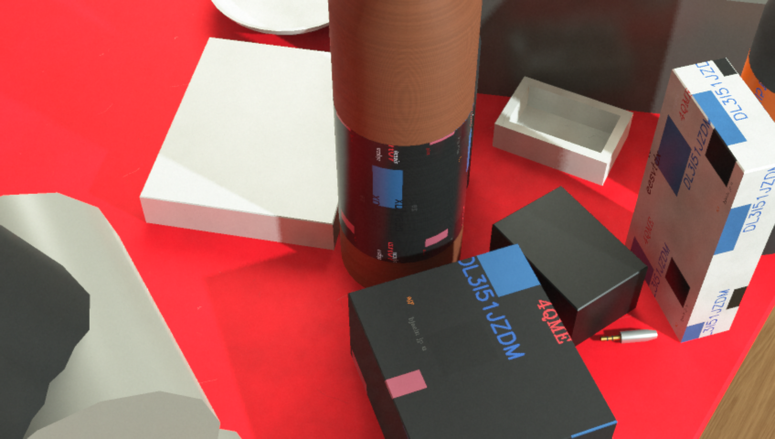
<question>Looking at this photo, what's the depth of the box at (574, 262)? I need it in cm.</question>
<answer>72.9</answer>
<question>I wonder if the plug at (631, 336) is further away from the camera than the spot at pixel (771, 434).</question>
<answer>No</answer>
<question>Guess how far the spot at pixel (117, 251) is from the lens. I need it in cm.</question>
<answer>37.7</answer>
<question>How far does the camera sit from the spot at pixel (570, 93)? I need it in cm.</question>
<answer>86.6</answer>
